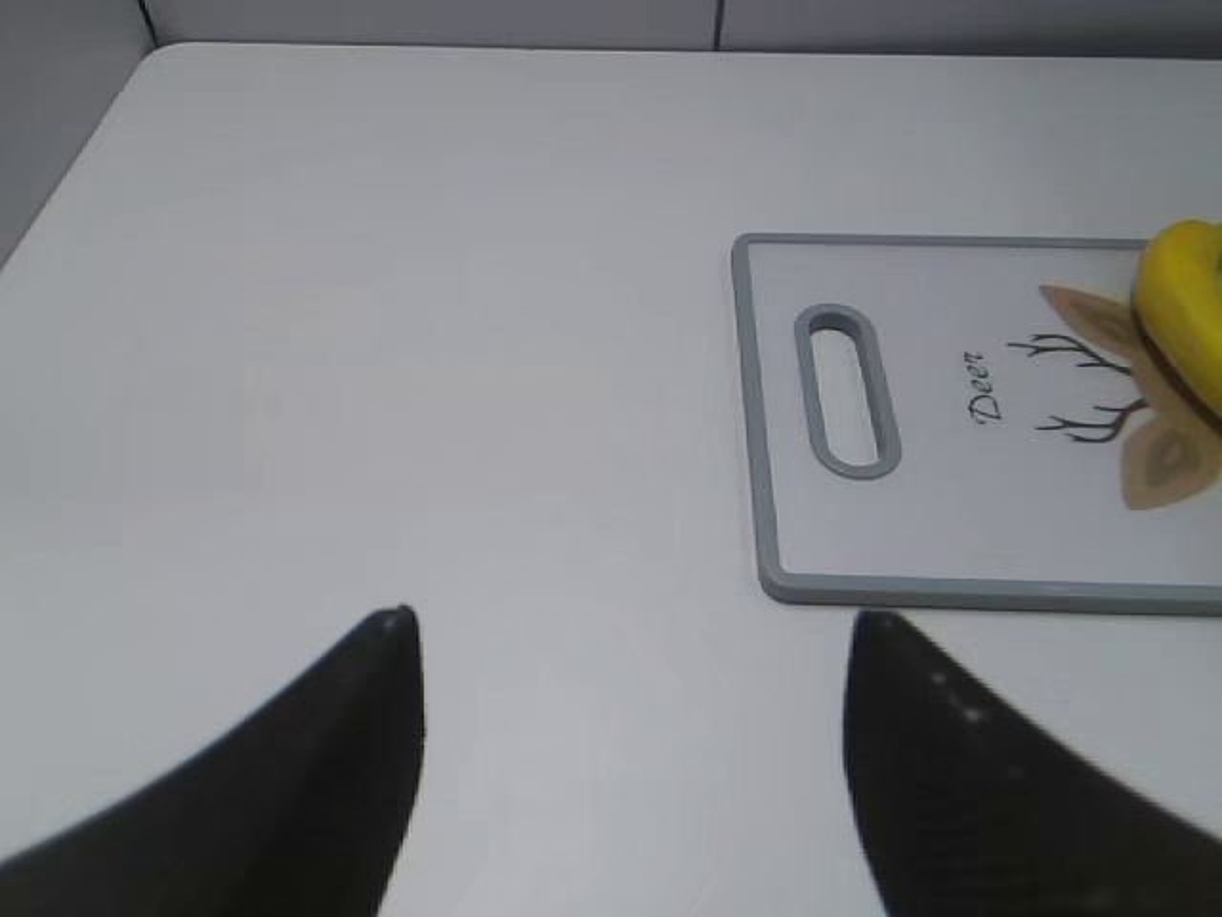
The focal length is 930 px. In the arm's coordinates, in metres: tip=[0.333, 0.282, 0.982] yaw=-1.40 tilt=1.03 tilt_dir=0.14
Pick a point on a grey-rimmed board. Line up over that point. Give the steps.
Grey-rimmed board: pixel (999, 511)
Where the gripper would land: below the image
Gap right in the image ≈ 0.171 m
Gap up in the image ≈ 0.174 m
Image right, in the arm's axes = (cos(yaw), sin(yaw)) = (cos(-1.40), sin(-1.40)) = (0.170, -0.985)
Image up, in the arm's axes = (-sin(yaw), cos(yaw)) = (0.985, 0.170)
Move = gap right * image right + gap up * image up = 0.171 * (0.170, -0.985) + 0.174 * (0.985, 0.170) = (0.200, -0.139) m
New position = tip + move = (0.333, 0.282) + (0.200, -0.139) = (0.533, 0.143) m
Distance to move = sqrt(0.200^2 + (-0.139)^2) = 0.244 m
Already lined up (within 0.02 m)? 0.244 >= 0.02, so no
